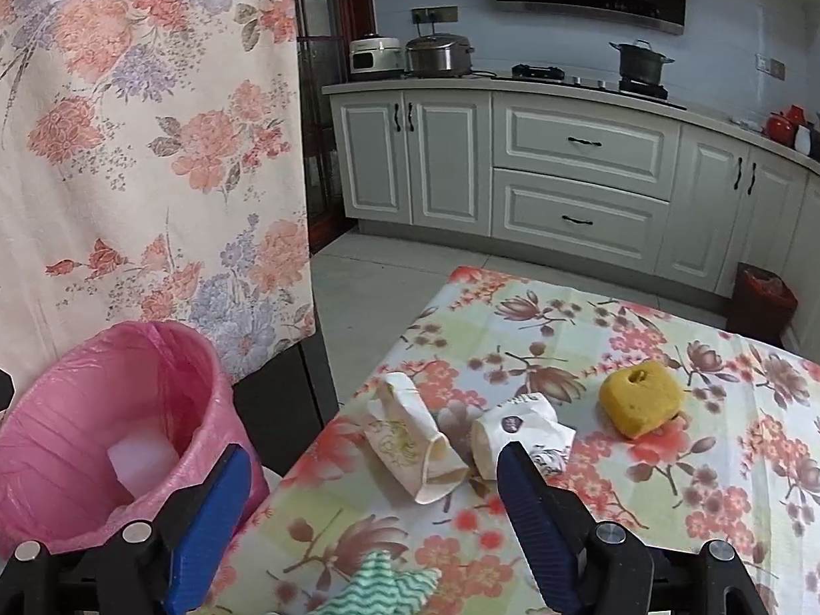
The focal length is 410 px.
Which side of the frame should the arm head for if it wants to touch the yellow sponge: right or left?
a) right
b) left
a)
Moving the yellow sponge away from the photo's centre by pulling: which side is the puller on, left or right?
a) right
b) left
a)
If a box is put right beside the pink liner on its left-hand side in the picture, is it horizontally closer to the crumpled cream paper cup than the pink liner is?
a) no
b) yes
a)
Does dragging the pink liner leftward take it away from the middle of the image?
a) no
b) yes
b)
